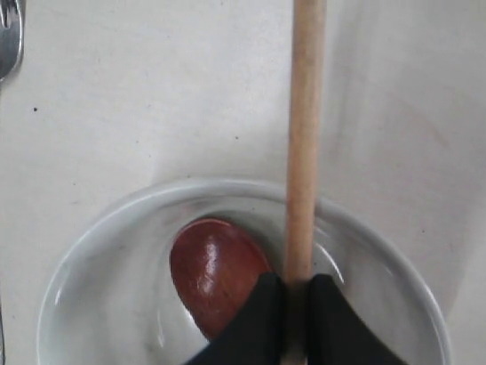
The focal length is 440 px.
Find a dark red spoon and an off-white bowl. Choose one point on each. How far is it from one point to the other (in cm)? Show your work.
Dark red spoon: pixel (213, 268), depth ≈ 15.8 cm
Off-white bowl: pixel (107, 268), depth ≈ 14.8 cm
Gap across the image ≈ 3.4 cm
Depth gap = 15.8 − 14.8 = 1.0 cm
Distance = √(gap across the image² + depth gap²) = √(3.4² + 1.0²) = 3.5 cm
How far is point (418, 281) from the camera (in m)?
0.119
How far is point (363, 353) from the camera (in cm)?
7.7
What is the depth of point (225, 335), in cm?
8.4
